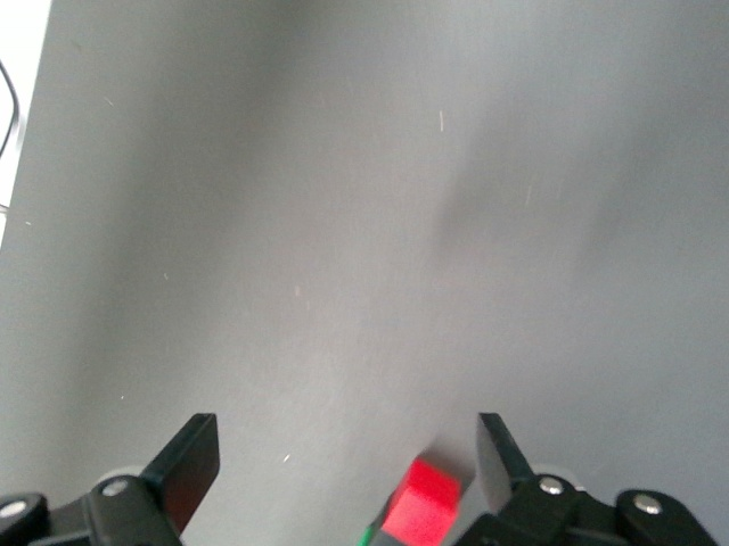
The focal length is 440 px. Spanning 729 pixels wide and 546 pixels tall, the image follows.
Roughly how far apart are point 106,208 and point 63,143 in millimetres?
62

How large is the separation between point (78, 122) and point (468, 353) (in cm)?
33.8

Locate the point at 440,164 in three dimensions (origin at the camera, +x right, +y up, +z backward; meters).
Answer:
(0.046, 0.069, -0.276)

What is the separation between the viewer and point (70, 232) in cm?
35.1

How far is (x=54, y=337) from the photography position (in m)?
0.370

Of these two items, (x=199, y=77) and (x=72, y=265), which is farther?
(x=72, y=265)

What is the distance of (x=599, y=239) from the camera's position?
26.1 cm

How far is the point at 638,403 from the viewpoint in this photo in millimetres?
270

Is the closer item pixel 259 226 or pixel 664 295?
pixel 664 295

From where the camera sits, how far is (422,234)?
11.22 inches

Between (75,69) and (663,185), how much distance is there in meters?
0.411

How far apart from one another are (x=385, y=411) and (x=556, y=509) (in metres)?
0.221

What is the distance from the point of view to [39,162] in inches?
13.73

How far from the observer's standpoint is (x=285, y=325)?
1.040 ft

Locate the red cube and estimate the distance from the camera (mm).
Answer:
(424,513), 280 mm

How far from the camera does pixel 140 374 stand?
0.354 m

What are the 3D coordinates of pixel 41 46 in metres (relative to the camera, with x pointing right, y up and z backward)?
(-0.250, 0.175, -0.335)

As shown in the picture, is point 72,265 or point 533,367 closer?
point 533,367
